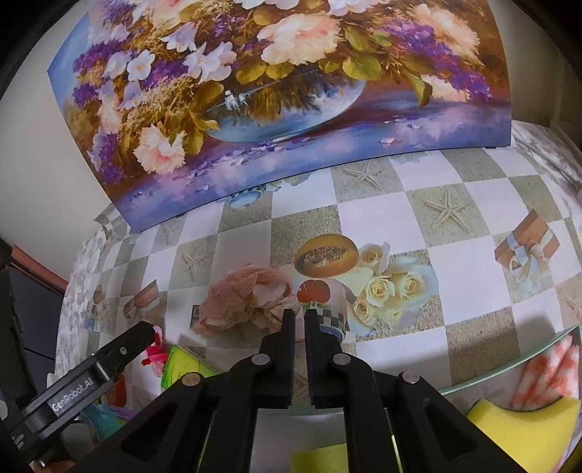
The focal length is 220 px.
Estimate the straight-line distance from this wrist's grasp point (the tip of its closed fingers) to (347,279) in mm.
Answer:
59

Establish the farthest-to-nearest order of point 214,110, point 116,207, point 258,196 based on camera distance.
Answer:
1. point 116,207
2. point 258,196
3. point 214,110

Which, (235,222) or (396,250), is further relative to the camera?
(235,222)

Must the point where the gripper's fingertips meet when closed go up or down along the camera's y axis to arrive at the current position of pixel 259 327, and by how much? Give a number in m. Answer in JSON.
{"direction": "down", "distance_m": 0.022}

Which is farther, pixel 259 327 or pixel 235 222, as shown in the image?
pixel 235 222

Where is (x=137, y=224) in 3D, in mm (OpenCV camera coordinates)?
(-266, -54, 307)

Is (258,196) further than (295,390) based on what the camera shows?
Yes

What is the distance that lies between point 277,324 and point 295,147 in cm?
17.5

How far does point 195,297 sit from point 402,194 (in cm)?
22.8

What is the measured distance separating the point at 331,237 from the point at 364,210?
3.9 centimetres

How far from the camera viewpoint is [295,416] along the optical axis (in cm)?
13.1

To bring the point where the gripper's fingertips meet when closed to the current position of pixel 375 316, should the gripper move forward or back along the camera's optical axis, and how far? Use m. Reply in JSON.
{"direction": "forward", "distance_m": 0.020}

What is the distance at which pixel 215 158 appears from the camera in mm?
228

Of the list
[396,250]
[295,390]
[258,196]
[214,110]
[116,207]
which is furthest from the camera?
[116,207]

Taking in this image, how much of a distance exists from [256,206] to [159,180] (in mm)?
149

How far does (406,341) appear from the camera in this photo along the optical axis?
133 mm

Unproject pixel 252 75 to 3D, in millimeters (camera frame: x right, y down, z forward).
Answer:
(-40, -174, 160)

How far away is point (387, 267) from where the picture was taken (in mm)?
162

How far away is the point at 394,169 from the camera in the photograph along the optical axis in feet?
0.657

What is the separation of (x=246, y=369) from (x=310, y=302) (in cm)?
10.5

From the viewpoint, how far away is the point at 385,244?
171 mm

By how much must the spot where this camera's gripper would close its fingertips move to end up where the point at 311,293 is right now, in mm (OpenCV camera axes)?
(12, -7, 45)

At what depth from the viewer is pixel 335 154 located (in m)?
0.217

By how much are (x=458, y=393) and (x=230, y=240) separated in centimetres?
24.8

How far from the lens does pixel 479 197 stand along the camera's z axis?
153mm

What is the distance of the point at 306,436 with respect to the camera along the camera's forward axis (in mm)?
121

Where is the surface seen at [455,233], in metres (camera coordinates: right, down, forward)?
(0.134, -0.020, 0.151)
